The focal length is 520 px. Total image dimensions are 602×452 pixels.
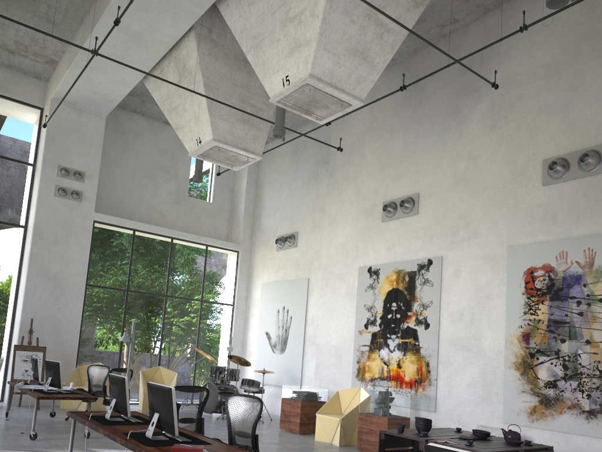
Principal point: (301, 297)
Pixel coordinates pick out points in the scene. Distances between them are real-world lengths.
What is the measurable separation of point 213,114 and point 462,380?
7023 mm

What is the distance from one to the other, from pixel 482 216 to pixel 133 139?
35.1ft

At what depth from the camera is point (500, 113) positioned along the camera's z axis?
31.3 ft

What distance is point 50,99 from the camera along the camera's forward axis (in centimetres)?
1334

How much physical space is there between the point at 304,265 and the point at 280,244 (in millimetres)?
1293

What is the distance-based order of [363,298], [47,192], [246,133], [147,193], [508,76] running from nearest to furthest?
1. [508,76]
2. [246,133]
3. [363,298]
4. [47,192]
5. [147,193]

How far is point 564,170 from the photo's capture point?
8.32 m

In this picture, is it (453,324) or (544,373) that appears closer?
(544,373)

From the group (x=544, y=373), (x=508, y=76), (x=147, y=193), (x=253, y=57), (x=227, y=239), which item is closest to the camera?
(x=544, y=373)

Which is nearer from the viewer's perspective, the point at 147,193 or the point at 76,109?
the point at 76,109

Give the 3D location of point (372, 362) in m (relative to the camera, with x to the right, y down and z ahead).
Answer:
(1.56, 1.40, 11.27)

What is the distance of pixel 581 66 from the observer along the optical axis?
8.43 meters

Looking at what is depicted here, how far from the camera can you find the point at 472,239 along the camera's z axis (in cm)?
966

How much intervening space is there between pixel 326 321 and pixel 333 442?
3339 mm

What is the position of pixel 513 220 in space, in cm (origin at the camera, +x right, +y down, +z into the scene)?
(372, -135, 904)

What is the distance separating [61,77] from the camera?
490 inches

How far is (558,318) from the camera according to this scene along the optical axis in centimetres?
817

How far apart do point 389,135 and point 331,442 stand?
6921 mm

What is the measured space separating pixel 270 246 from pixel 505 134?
26.9ft

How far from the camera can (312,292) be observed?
1403cm

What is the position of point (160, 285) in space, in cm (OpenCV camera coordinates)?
(-883, -77, 3253)

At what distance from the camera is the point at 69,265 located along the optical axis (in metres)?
13.4
